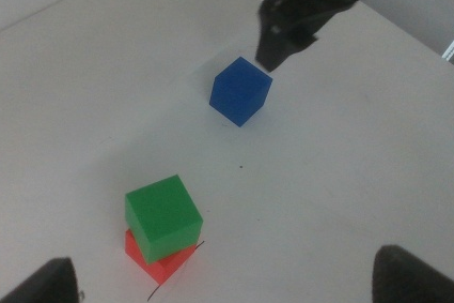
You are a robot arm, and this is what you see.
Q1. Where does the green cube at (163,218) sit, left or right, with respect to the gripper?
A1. Left.

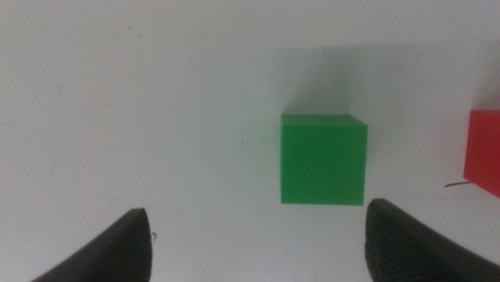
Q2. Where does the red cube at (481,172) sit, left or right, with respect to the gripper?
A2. Right.

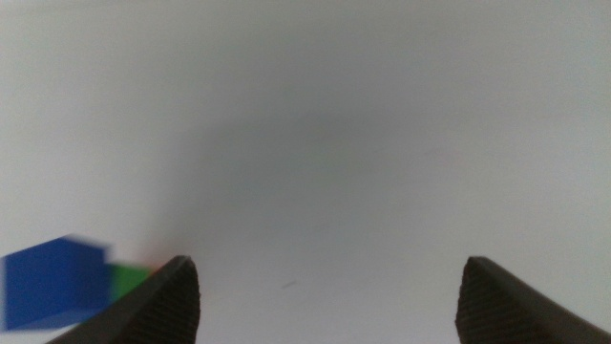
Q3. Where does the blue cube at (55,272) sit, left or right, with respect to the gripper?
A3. Left.

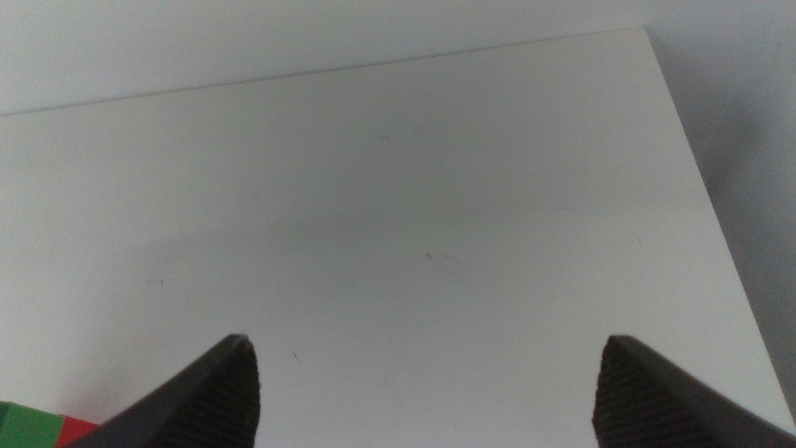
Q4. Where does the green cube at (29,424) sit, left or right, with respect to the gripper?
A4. Left.

